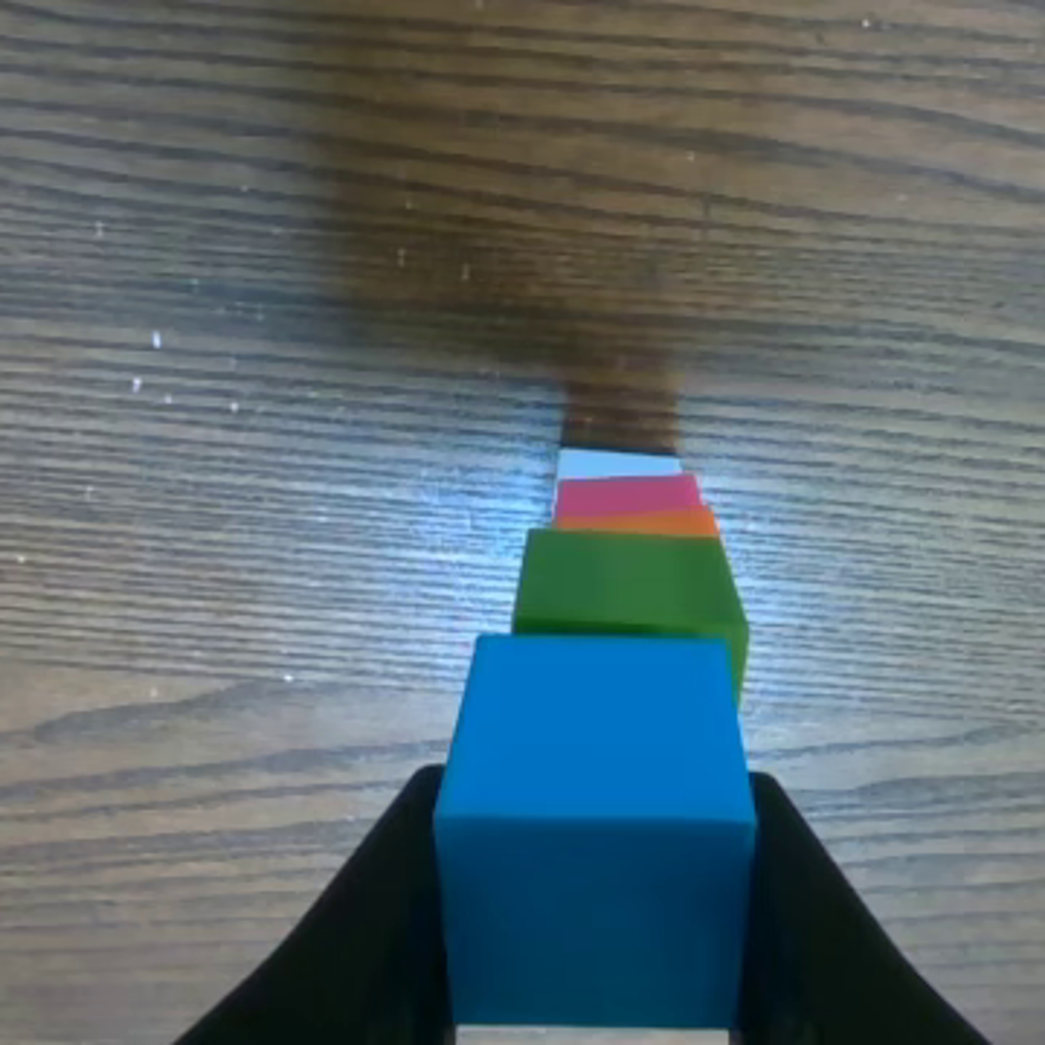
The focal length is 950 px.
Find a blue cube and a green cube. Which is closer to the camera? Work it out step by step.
Blue cube: at (596, 799), depth ≈ 7.9 cm
Green cube: at (608, 582), depth ≈ 11.3 cm
Comparison: 7.9 < 11.3
Answer: blue cube
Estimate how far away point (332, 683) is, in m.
0.222
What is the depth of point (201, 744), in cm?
22.8
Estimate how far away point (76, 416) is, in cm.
19.9
